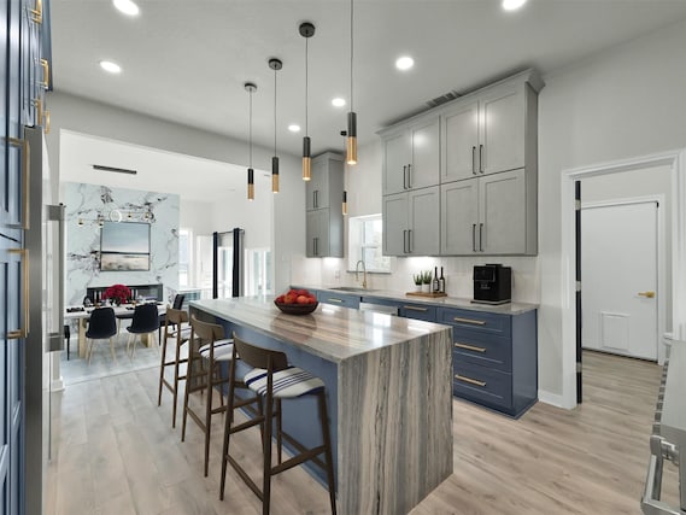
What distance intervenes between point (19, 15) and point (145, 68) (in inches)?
95.2

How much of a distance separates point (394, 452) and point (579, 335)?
245cm

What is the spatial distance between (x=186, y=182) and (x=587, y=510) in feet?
24.0

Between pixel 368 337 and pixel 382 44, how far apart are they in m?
2.32

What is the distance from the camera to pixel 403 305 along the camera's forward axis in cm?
380

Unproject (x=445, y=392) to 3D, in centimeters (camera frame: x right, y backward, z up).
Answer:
(64, -214, -84)

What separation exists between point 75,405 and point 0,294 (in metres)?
3.31

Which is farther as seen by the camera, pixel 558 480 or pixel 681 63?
pixel 681 63

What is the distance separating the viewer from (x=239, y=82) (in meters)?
3.32

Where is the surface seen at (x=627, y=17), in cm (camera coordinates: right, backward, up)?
(205, -249, 173)

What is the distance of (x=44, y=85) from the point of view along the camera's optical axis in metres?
1.86

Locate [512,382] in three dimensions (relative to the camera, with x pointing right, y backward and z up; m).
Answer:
(1.45, -2.95, -1.07)

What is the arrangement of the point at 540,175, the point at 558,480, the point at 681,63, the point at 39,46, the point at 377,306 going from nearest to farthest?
the point at 39,46, the point at 558,480, the point at 681,63, the point at 540,175, the point at 377,306

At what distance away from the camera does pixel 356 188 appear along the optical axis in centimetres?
538

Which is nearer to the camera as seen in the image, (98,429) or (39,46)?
(39,46)

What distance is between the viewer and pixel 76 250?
671 cm

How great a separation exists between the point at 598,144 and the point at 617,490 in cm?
257

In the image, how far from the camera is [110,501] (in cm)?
196

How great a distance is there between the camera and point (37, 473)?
4.08 ft

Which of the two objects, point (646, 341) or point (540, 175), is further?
point (646, 341)

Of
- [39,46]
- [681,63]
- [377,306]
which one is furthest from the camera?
[377,306]

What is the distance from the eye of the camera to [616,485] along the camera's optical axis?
206 cm

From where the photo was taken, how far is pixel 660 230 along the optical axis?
4.46 m
